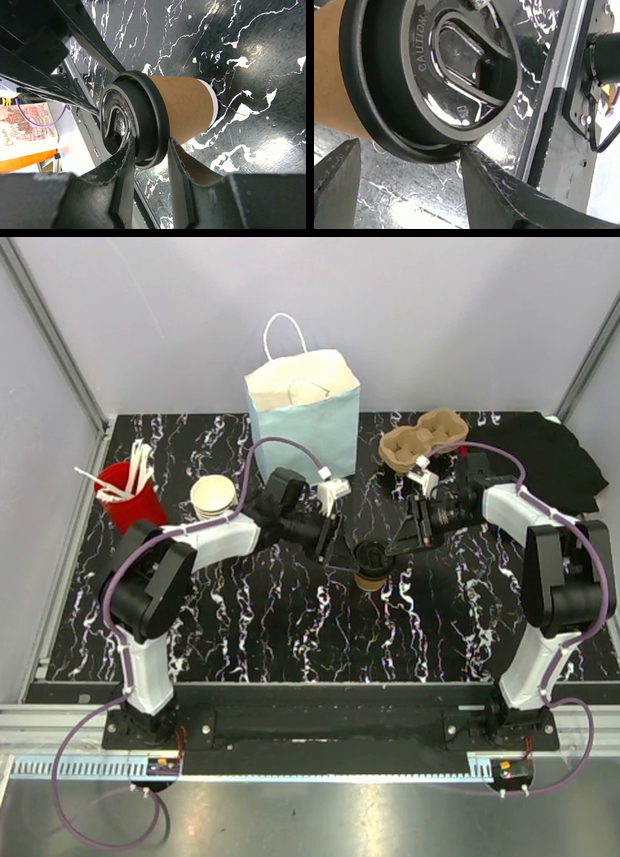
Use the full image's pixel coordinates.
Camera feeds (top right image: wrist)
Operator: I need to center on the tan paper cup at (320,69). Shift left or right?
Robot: left
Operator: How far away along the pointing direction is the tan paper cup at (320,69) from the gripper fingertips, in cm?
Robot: roughly 2.4 cm
